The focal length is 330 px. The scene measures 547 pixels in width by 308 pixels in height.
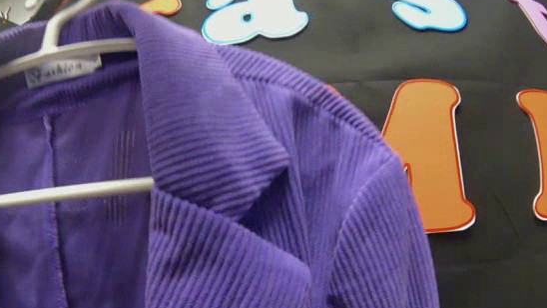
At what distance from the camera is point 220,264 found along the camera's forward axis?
4.38 inches

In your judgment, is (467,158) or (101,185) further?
(467,158)

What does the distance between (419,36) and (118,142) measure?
68.9cm

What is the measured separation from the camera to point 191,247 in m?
0.11

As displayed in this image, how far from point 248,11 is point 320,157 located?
0.71m

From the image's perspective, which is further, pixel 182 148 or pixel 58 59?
pixel 58 59

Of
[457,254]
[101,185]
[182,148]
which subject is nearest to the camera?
[182,148]

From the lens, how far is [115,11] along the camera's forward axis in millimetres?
168

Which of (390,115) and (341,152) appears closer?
(341,152)

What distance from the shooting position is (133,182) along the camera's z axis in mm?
152

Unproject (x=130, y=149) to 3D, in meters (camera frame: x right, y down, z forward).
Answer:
(-0.080, -0.006, 0.168)

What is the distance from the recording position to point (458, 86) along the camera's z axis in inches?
22.64

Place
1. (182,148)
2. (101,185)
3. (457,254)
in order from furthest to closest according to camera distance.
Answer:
1. (457,254)
2. (101,185)
3. (182,148)

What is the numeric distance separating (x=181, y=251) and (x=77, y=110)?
0.435 feet

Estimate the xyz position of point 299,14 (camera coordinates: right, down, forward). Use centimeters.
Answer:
(7.5, -38.0, 69.9)

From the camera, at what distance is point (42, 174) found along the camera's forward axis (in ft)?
0.53

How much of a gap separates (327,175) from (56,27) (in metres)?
0.20

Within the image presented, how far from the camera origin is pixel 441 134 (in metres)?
0.55

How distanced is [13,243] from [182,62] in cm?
16.5

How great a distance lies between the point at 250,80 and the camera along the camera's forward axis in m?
0.17

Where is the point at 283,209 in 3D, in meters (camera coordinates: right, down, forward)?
(0.005, 0.028, 0.142)

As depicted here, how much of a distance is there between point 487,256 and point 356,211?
52.8 cm

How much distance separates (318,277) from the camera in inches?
5.53
